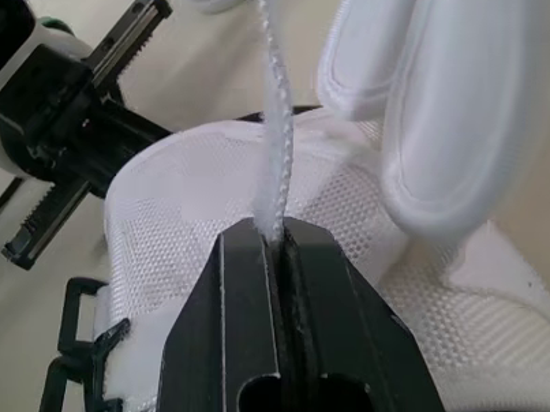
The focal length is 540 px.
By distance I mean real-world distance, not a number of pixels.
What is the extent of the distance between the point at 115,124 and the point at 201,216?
0.305ft

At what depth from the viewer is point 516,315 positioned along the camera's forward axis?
3.73 inches

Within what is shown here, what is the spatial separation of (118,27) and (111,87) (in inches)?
0.96

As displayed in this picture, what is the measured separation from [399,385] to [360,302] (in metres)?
0.01

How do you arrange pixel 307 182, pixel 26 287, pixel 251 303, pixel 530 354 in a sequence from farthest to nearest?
pixel 26 287 → pixel 307 182 → pixel 530 354 → pixel 251 303

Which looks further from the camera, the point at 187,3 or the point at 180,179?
the point at 187,3

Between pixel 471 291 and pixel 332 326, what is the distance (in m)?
0.04

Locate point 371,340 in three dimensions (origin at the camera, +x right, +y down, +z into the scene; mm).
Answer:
(12, 16, 66)

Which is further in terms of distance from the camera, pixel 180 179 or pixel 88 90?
pixel 88 90

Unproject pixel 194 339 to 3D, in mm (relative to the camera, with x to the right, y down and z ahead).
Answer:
(-10, 16, 65)

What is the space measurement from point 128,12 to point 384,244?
0.16 metres

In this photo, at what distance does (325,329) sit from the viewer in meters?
0.07

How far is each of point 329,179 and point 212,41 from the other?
196 millimetres

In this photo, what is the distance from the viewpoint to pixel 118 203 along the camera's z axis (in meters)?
0.15

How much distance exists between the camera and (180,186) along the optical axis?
143 millimetres

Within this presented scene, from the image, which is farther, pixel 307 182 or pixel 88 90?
pixel 88 90

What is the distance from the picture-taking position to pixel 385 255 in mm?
100

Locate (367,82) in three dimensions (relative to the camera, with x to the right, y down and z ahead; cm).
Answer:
(1.9, -2.5, 11.1)

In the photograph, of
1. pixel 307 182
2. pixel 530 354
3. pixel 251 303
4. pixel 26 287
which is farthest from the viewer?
pixel 26 287

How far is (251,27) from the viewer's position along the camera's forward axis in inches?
10.83

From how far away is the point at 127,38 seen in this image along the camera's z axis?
0.20 m

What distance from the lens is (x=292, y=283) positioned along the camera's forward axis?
0.246 feet

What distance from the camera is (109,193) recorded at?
0.16 meters
